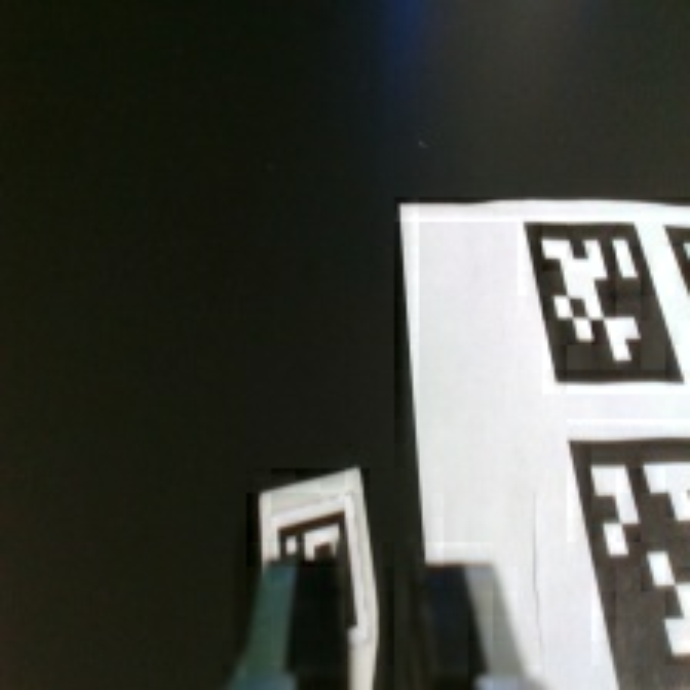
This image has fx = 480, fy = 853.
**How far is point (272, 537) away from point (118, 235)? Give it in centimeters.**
around 11.0 centimeters

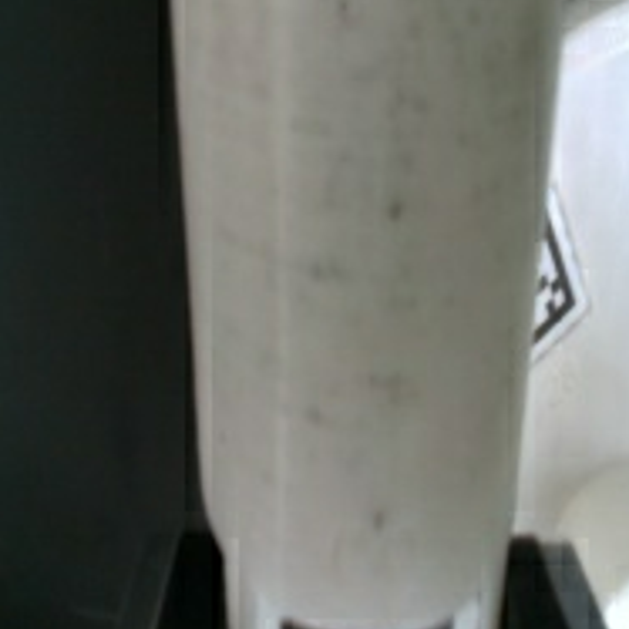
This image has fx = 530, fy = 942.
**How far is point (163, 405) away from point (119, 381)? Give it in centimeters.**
around 1.4 centimeters

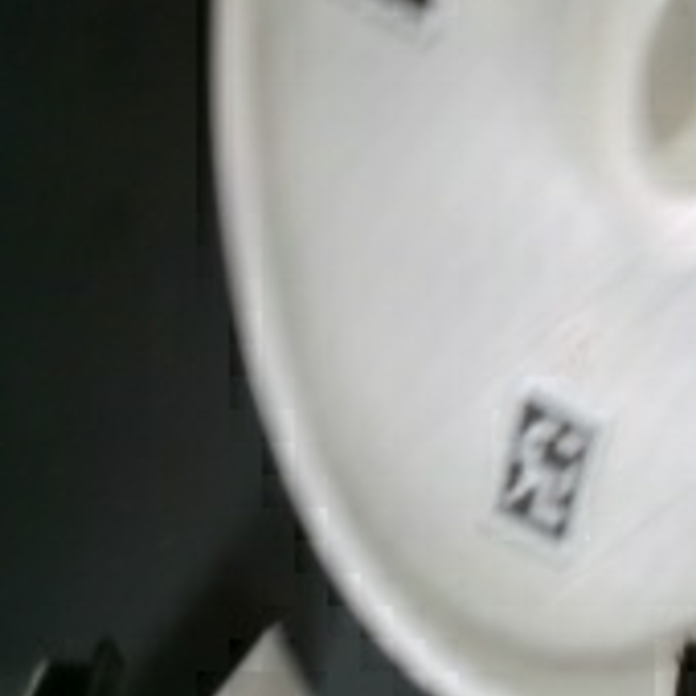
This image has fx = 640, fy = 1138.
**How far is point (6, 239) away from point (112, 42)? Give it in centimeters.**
around 4.3 centimeters

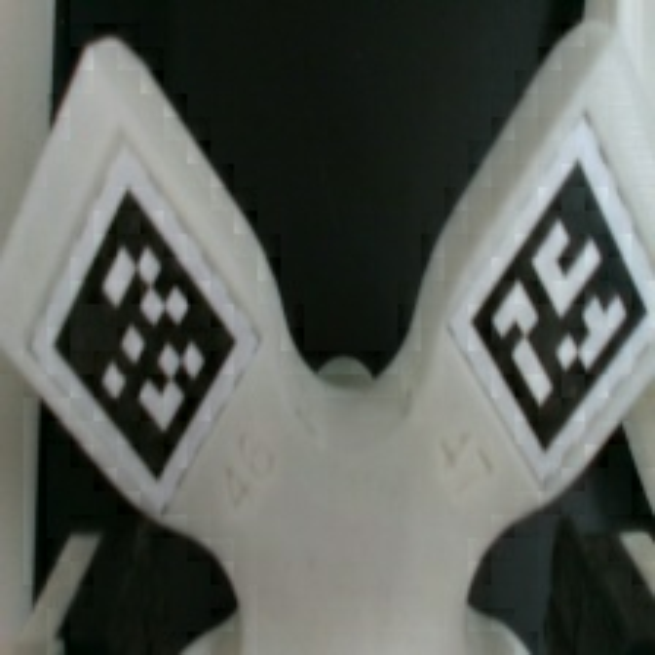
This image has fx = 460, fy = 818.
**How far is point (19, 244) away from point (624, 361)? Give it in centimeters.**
around 9.1 centimeters

